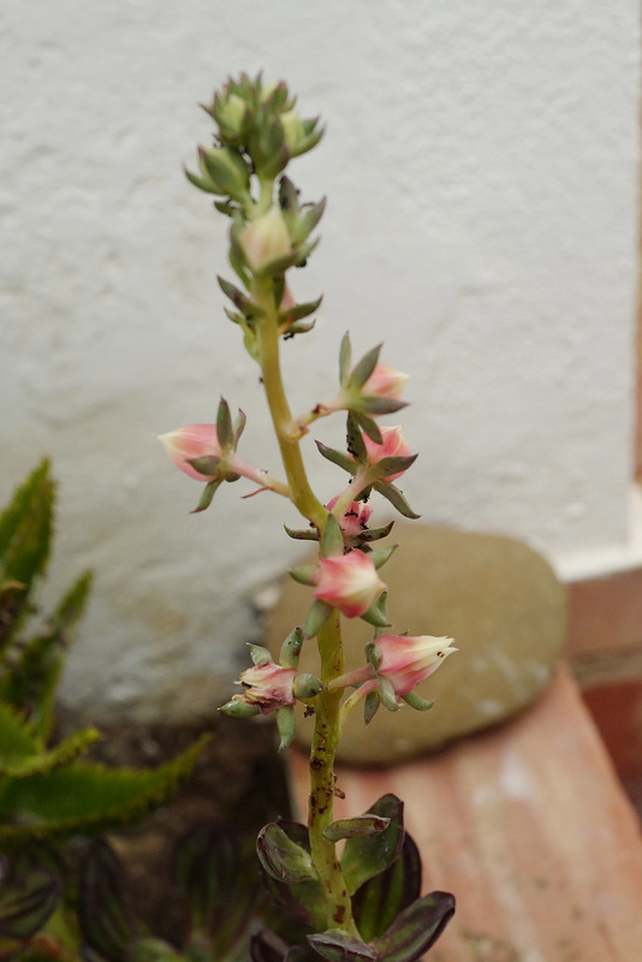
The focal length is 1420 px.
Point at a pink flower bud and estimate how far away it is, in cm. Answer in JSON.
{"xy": [410, 659], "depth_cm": 20.6}
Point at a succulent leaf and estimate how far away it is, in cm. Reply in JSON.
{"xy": [374, 845], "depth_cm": 23.4}
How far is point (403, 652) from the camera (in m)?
0.207
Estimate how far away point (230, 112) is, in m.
0.201
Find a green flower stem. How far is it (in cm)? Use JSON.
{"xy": [327, 779], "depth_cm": 22.0}
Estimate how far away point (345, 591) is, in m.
0.194
